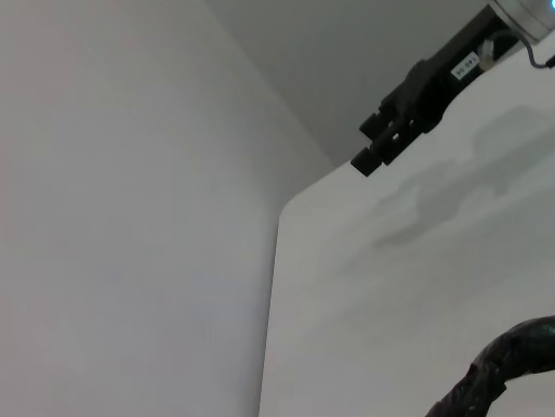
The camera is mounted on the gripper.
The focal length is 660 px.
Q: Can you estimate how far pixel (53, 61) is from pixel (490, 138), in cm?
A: approximately 38 centimeters
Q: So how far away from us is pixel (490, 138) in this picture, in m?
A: approximately 0.59 meters
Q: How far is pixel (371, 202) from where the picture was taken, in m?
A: approximately 0.66 meters
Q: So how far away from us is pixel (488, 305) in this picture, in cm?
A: approximately 46 centimeters
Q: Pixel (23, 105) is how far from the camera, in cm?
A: approximately 50 centimeters
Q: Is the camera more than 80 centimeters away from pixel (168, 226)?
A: no
